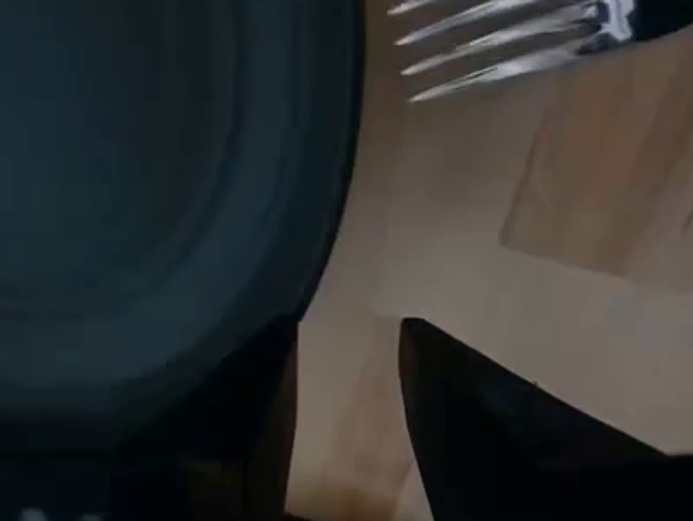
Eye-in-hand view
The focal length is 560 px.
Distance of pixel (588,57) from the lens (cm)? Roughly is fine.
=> 11cm
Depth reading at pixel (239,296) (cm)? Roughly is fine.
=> 15cm
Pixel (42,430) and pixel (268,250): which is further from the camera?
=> Pixel (42,430)
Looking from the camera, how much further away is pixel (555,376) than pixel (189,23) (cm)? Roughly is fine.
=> 4cm
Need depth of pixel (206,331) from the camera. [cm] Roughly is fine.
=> 15cm
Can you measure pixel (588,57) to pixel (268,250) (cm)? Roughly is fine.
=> 8cm
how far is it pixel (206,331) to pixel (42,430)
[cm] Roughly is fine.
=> 6cm
